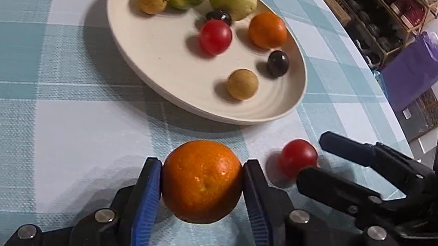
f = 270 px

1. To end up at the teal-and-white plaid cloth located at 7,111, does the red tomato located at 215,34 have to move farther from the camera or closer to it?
closer
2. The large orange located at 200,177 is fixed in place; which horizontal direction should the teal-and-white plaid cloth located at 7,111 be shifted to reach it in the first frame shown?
right
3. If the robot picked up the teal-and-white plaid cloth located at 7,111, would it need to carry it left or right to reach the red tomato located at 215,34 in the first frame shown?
right
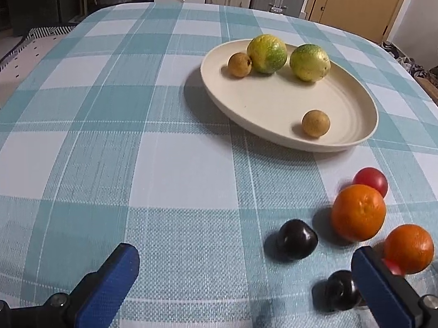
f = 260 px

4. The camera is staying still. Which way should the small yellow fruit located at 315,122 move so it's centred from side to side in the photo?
left
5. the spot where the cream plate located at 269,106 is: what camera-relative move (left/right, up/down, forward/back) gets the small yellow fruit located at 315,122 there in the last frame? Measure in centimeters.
left 3.8 cm / up 2.3 cm / forward 3.5 cm
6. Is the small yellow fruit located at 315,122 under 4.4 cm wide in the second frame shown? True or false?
true
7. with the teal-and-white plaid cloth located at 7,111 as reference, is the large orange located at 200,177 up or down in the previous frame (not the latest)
down
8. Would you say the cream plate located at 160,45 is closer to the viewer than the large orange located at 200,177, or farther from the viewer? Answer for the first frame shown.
farther
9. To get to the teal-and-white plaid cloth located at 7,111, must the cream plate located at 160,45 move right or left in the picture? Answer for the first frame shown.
left
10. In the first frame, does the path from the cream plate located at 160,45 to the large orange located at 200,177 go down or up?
down
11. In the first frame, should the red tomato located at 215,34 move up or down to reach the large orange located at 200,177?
down
